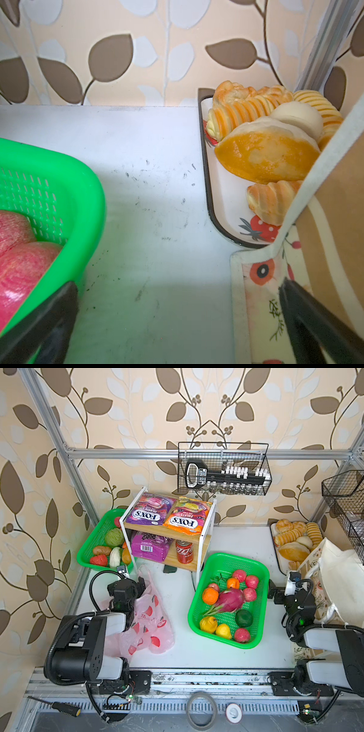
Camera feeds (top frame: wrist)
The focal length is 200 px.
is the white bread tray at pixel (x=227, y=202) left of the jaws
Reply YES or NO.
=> NO
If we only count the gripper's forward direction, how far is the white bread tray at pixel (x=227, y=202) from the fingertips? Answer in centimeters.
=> about 14.9 centimeters
